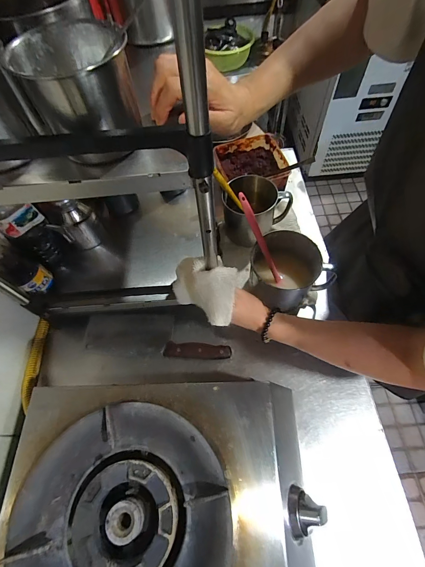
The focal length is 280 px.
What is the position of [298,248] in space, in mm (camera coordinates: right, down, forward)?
(155, -63, 509)

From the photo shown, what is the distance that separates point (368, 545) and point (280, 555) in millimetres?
194

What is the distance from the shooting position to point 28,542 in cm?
31.0

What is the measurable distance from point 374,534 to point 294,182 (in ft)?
2.284

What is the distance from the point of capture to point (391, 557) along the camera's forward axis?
1.289 ft

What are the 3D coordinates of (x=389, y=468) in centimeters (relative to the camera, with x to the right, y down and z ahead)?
(28.1, 29.4, 44.7)

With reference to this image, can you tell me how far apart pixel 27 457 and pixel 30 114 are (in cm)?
38.9

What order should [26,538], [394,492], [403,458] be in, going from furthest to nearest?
[403,458]
[394,492]
[26,538]

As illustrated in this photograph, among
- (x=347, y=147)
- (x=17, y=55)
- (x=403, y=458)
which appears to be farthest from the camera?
(x=347, y=147)

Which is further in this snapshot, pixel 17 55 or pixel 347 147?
pixel 347 147

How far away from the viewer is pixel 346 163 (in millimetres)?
1403

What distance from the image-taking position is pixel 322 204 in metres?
1.580

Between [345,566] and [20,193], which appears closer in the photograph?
[20,193]

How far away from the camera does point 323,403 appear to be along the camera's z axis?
482 millimetres

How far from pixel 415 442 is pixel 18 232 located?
141.5 cm

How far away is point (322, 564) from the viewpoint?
388 mm

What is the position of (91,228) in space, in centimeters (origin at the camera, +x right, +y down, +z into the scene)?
(-23.6, -10.7, 54.9)

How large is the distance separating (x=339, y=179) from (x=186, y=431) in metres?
1.671

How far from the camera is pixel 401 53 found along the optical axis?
11.96 inches

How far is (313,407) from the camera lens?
0.481 metres

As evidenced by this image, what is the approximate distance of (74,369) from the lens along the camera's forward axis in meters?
0.528

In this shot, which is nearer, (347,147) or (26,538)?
(26,538)

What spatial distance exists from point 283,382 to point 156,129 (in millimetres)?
441
